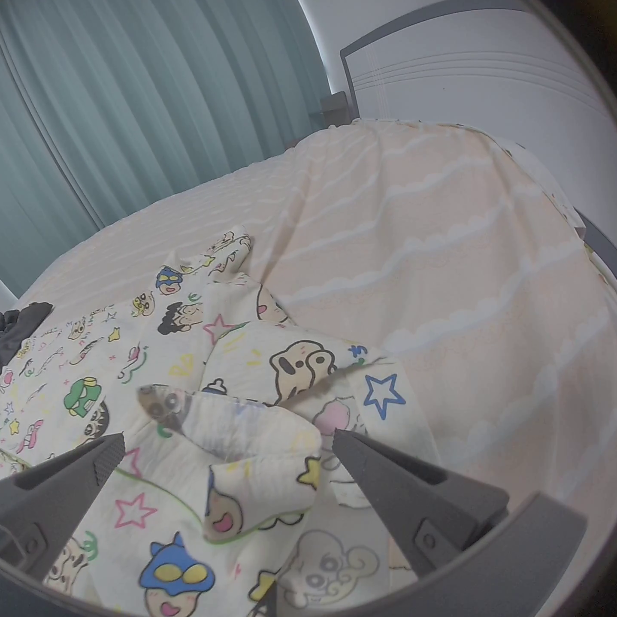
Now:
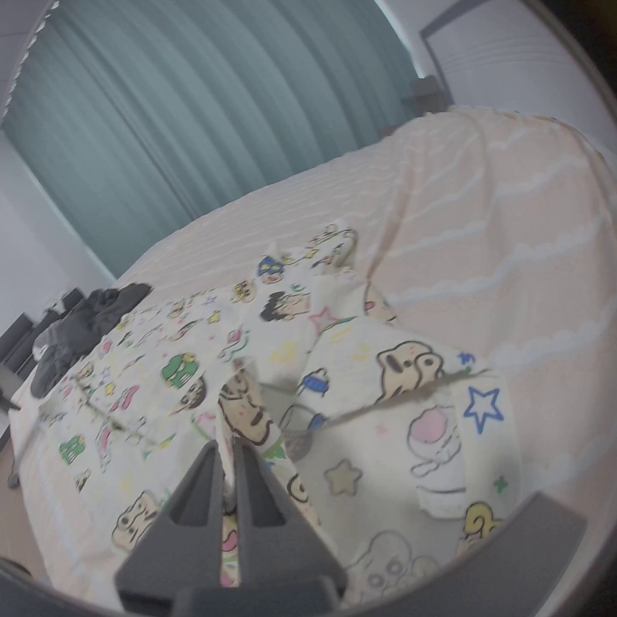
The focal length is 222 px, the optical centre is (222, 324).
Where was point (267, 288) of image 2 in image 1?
[165, 300]
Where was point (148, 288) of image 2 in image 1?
[49, 307]
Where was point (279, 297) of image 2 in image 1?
[177, 308]
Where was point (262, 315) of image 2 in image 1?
[160, 328]
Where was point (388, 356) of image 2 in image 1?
[281, 359]
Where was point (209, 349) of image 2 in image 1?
[109, 370]
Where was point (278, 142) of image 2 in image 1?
[187, 152]
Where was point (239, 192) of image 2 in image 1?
[146, 202]
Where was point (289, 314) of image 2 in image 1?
[186, 325]
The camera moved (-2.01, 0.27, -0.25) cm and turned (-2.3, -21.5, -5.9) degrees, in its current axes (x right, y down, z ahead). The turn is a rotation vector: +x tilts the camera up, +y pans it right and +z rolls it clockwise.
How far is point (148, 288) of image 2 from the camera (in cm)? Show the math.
In image 1: (49, 307)
Lens distortion: too large to triangulate
Depth by eye ≈ 62.0 cm
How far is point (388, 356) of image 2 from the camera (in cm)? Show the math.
In image 1: (281, 359)
Lens distortion: too large to triangulate
Depth by eye ≈ 11.5 cm
